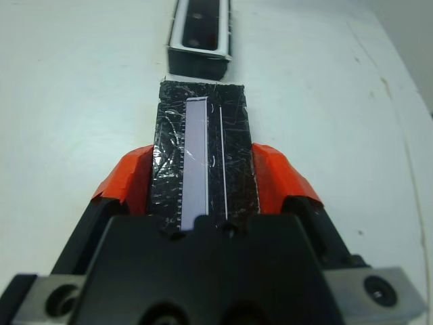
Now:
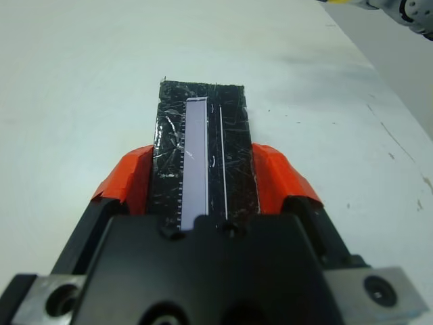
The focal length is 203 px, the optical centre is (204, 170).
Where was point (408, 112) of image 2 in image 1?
[386, 30]
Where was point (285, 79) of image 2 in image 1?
out of view
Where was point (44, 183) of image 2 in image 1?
[49, 54]
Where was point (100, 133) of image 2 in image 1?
[97, 19]
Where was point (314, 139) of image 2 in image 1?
[295, 40]
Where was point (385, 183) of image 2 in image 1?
[349, 77]
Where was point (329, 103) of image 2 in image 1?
[316, 14]
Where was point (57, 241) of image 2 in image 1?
[64, 94]
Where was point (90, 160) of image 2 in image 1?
[89, 39]
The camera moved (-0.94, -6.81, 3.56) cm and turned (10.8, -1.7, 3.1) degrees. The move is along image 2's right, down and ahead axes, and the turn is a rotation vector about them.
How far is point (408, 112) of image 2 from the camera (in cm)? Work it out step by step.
Match in image 1: (386, 30)
Lens distortion: too large to triangulate
Estimated depth: about 21.9 cm
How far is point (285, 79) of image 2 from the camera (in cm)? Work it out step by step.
Match in image 1: out of view, so can't triangulate
Estimated depth: about 24.8 cm
